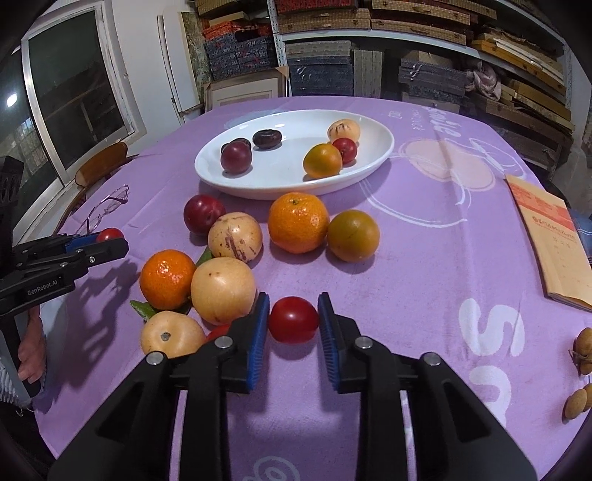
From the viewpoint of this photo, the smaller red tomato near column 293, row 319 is 11.0 cm away.
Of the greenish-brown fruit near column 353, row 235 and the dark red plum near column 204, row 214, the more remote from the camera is the dark red plum.
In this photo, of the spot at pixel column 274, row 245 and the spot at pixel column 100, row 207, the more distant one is the spot at pixel column 100, row 207.
